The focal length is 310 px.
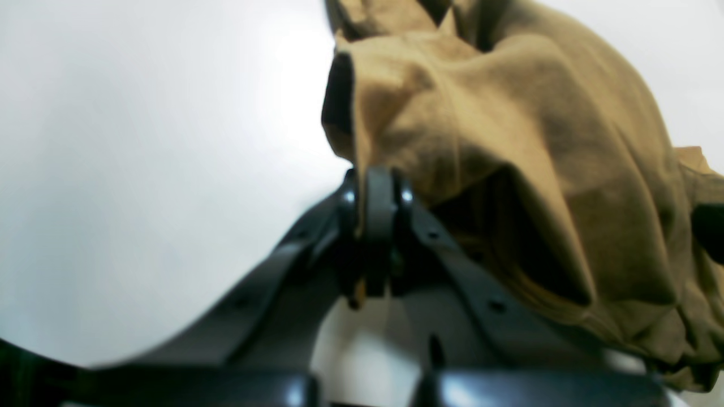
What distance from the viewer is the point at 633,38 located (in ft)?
0.910

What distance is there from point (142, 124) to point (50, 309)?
4.21 inches

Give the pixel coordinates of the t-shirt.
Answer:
[509,130]

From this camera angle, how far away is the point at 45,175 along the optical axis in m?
0.164

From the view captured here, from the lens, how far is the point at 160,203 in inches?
6.69

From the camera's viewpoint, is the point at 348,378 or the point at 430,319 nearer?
the point at 430,319

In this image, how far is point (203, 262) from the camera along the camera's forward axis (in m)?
0.166

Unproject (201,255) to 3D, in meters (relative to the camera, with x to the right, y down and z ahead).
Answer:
(-0.091, 0.026, 0.166)

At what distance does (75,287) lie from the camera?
0.152m

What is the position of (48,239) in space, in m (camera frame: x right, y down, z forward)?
(-0.166, 0.017, 0.156)

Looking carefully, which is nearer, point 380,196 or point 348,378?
point 380,196

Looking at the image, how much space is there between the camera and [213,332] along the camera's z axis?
0.179 feet

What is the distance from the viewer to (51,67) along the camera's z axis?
0.592 ft

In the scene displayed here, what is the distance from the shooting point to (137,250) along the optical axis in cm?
16.1

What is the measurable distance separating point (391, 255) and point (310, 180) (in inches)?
4.04

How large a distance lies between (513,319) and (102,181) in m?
0.209

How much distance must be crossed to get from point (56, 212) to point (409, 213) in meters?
0.190
